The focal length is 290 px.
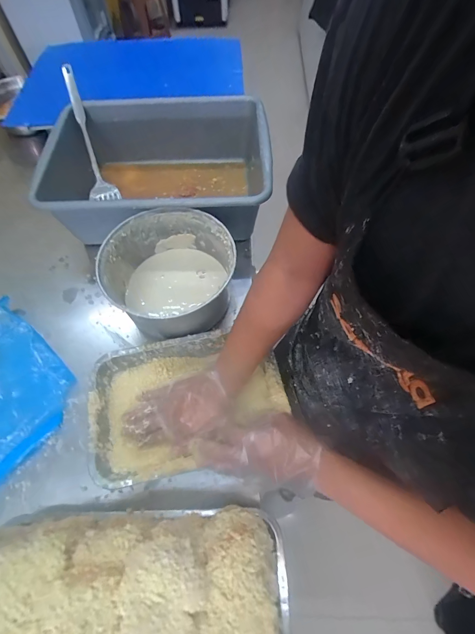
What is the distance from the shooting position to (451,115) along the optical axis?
0.14m

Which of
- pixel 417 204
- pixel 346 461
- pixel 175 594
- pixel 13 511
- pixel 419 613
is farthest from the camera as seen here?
pixel 419 613

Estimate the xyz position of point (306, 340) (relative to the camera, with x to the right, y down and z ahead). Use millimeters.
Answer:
(94, 32, 400)

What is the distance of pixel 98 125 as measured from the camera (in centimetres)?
68.8

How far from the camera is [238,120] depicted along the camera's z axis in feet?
2.30

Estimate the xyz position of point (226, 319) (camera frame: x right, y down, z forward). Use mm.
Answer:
(-23, 5, 596)

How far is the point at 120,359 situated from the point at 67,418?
0.436 ft

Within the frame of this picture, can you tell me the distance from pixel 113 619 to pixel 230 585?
0.10 meters

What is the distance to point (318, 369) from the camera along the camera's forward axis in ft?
1.20

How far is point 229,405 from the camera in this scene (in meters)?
0.45

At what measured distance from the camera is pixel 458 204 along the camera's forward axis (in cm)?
14.8

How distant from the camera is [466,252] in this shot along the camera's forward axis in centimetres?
15.5

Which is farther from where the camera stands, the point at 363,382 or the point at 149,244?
the point at 149,244

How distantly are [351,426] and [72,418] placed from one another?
44.5 cm

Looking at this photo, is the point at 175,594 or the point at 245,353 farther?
the point at 245,353

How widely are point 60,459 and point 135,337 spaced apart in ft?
0.76

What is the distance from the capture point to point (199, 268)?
615 millimetres

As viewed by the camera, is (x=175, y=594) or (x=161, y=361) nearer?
(x=175, y=594)

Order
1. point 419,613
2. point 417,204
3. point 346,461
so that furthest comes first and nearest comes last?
point 419,613
point 346,461
point 417,204

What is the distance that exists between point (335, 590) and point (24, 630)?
123.8 cm

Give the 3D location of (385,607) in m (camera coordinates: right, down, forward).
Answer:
(0.516, 1.016, 1.019)

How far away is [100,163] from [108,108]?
125 mm

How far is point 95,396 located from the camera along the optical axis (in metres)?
0.47
